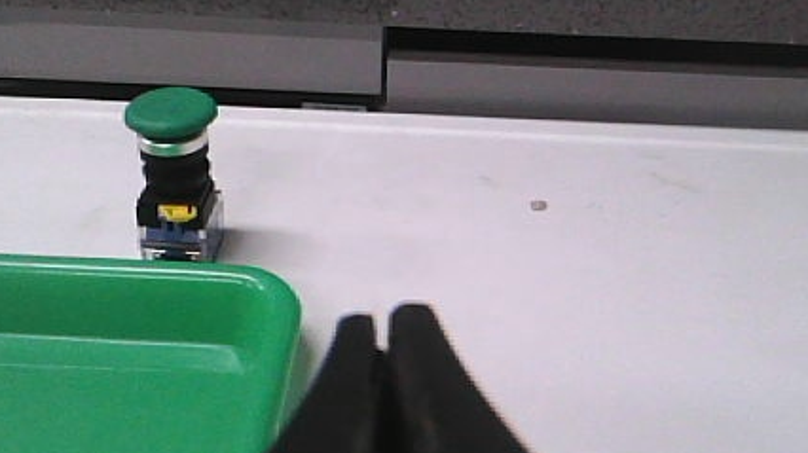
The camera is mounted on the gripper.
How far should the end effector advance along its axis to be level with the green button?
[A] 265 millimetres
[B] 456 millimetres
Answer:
A
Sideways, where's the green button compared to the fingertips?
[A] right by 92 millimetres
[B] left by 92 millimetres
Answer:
B
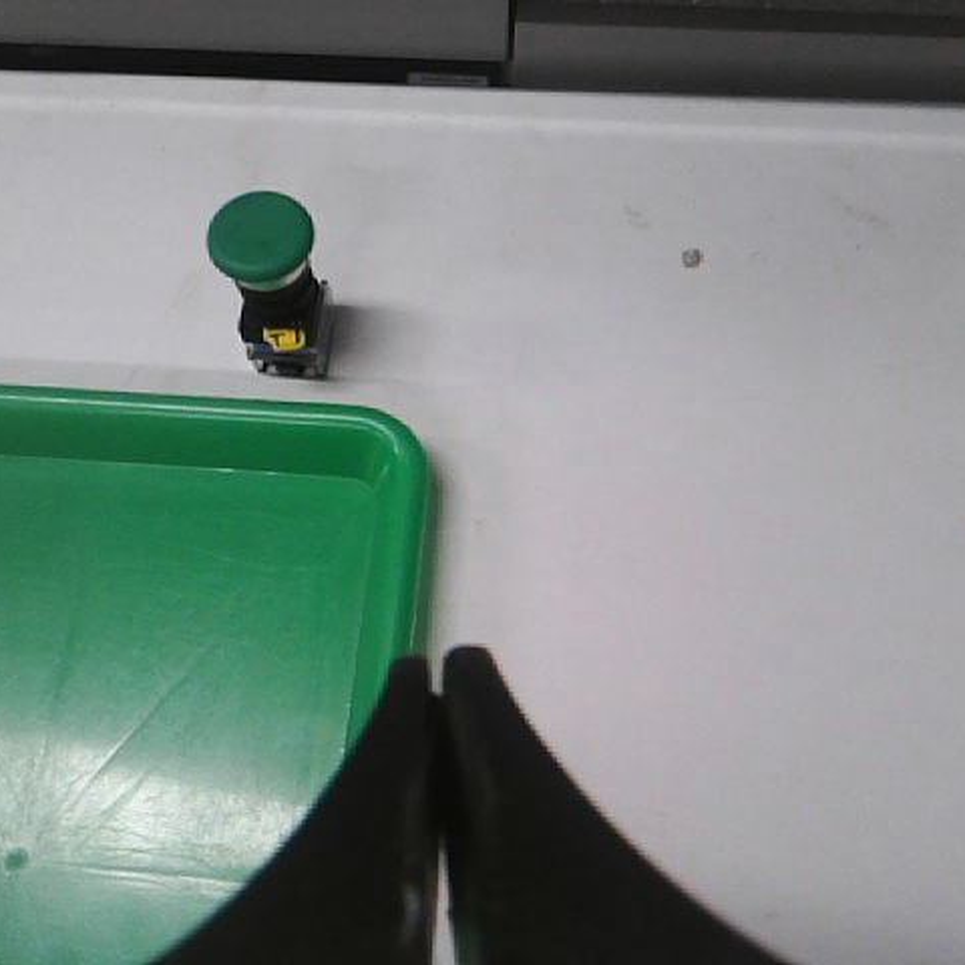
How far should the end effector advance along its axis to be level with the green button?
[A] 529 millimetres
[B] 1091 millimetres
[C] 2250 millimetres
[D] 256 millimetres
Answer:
D
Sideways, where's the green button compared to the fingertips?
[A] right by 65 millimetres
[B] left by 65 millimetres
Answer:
B
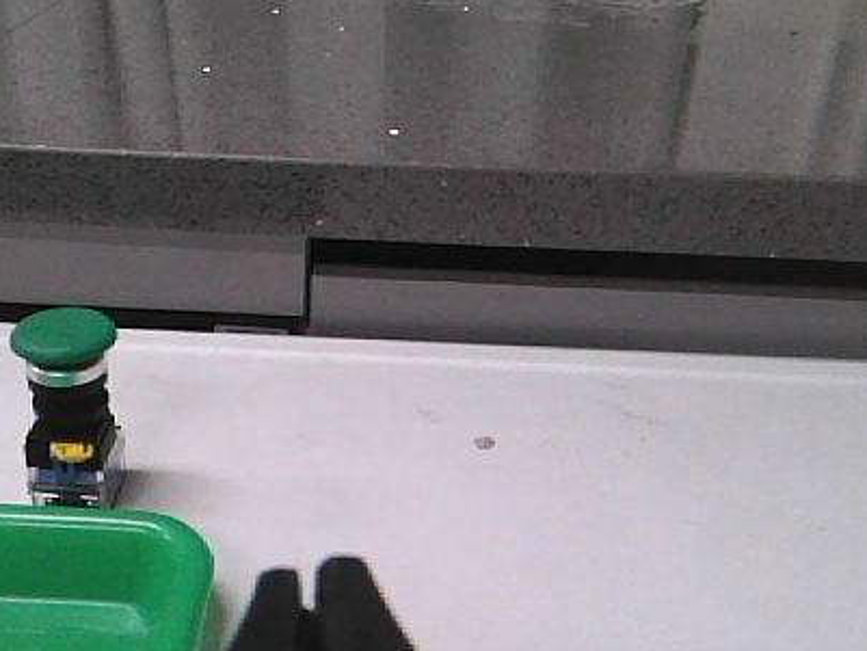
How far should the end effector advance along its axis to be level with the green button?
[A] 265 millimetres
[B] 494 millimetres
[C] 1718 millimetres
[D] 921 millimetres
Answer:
A
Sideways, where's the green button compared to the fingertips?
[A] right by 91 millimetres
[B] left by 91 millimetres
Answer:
B
